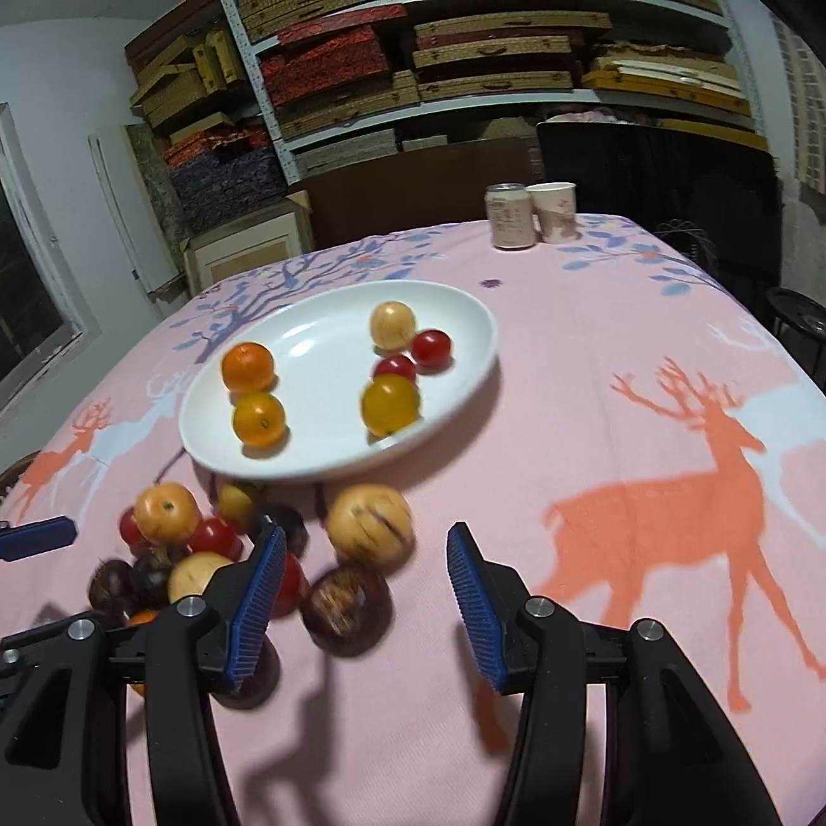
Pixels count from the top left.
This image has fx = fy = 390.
line length the paper cup at 554,202 to the red tomato at 430,348 ... 35.6 cm
the red tomato at 430,348-the paper cup closer to camera ... the red tomato
the white plate-the dark fruit at 349,606 closer to camera ... the dark fruit
